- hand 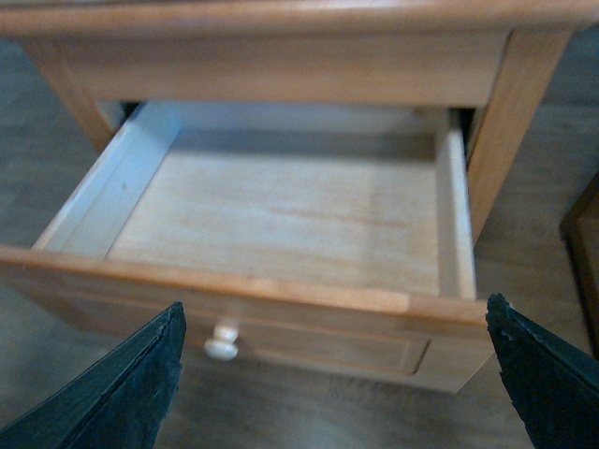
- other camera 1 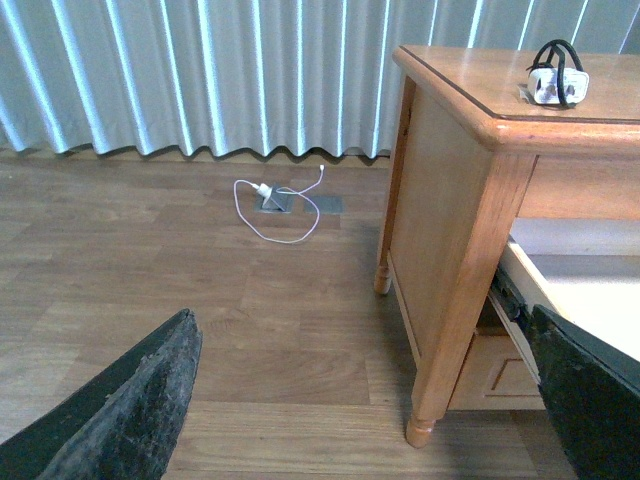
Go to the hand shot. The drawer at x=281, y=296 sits 0.224 meters from the camera.
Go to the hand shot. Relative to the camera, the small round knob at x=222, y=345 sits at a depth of 0.273 meters.
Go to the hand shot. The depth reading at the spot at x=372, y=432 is 0.524 meters.
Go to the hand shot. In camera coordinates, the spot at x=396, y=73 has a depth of 0.291 meters.
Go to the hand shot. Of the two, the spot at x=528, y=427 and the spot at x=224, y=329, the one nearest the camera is the spot at x=528, y=427.
